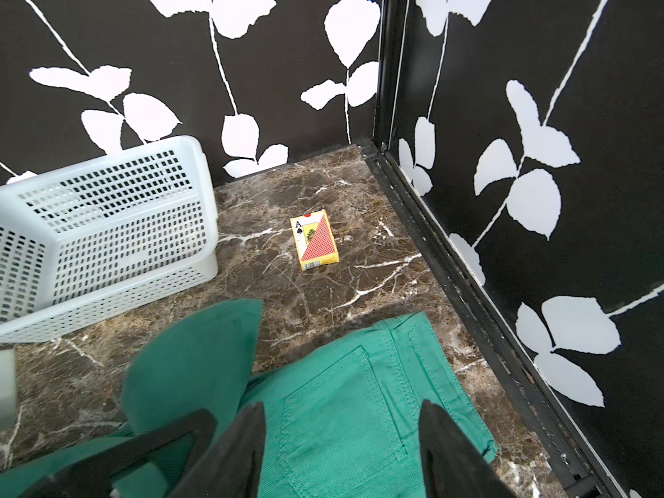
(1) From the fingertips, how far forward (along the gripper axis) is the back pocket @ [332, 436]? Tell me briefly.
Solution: Something like 139 mm.
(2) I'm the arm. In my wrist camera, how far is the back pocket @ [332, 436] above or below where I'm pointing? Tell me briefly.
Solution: Approximately 234 mm down.
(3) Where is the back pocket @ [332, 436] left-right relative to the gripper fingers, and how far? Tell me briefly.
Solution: Roughly 8 mm left.
